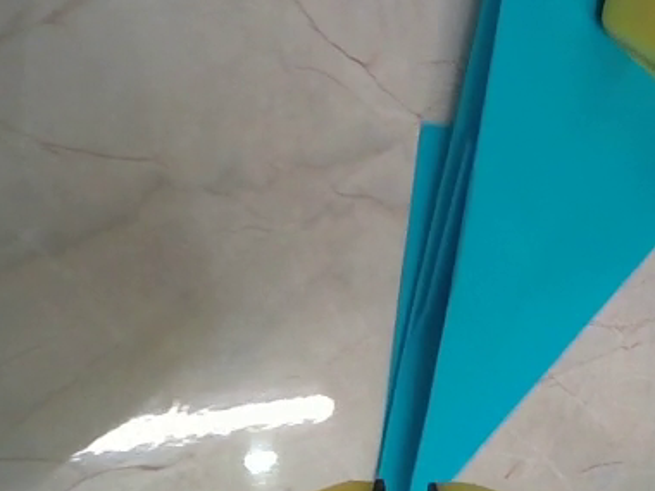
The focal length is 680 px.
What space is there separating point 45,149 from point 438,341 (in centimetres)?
8.1

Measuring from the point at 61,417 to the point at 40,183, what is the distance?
0.116ft

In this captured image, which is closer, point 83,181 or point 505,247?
point 83,181

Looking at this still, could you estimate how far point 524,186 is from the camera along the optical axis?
0.14m

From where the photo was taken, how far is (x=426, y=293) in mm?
134

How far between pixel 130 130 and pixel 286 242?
3.1 cm

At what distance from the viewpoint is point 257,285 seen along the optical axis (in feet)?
0.38

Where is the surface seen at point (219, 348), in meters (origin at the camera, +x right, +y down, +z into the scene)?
(-0.018, 0.017, 0.115)

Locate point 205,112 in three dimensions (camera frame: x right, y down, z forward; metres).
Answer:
(-0.018, -0.020, 0.105)

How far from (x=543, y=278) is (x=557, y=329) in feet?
0.05

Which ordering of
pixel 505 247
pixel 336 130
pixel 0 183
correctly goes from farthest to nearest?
pixel 505 247 → pixel 336 130 → pixel 0 183

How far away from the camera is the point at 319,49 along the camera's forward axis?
0.368 feet

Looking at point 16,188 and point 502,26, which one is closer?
point 16,188

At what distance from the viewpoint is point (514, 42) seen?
13.0 centimetres

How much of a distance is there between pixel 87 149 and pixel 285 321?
0.141ft

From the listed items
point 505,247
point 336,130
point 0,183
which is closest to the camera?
point 0,183

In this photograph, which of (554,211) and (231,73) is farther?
(554,211)

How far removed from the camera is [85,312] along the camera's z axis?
0.339 ft

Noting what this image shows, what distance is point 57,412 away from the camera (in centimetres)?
10.5

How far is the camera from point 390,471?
0.460ft

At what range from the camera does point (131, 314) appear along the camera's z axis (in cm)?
10.7

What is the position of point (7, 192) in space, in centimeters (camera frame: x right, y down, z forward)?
(-4.2, -0.7, 9.5)

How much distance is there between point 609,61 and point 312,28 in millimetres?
73
